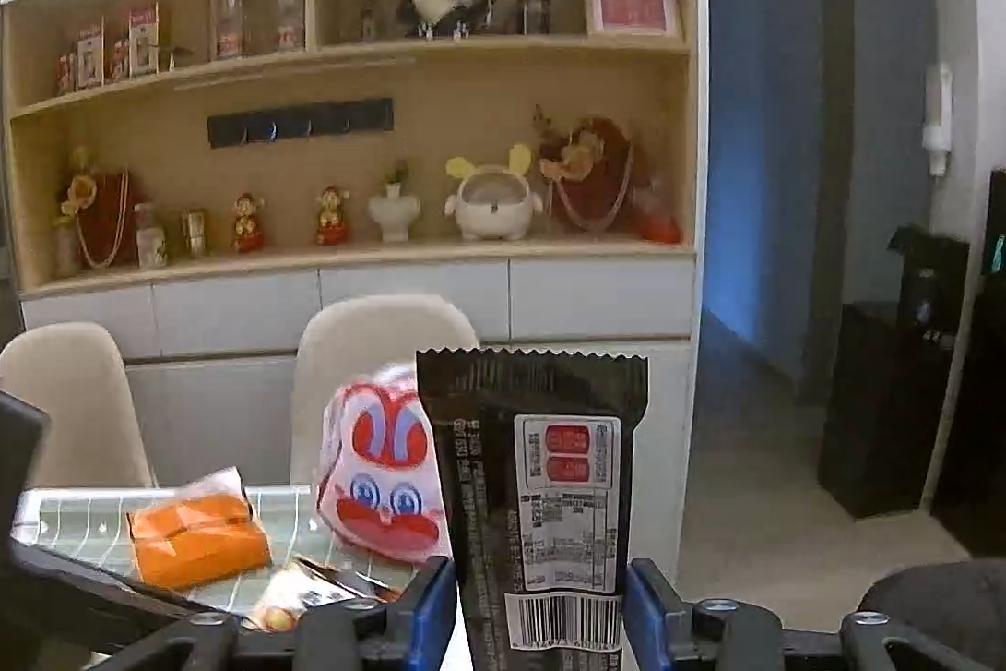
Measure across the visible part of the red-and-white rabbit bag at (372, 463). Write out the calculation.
Real span ≈ 20.0 cm
Endpoints: (358, 377), (388, 558)
Span in the image = √((388 - 358)² + (558 - 377)²) = 183 px
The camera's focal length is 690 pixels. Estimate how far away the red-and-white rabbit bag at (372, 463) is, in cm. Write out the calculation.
Distance from the camera = focal length · real span / span in the image = 690 · 20.0 / 183 = 75.4 cm
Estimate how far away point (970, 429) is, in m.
1.985
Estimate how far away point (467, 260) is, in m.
1.495
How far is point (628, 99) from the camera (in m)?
1.633
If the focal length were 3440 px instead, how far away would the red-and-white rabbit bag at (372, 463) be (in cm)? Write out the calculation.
Distance from the camera = focal length · real span / span in the image = 3440 · 20.0 / 183 = 376.0 cm
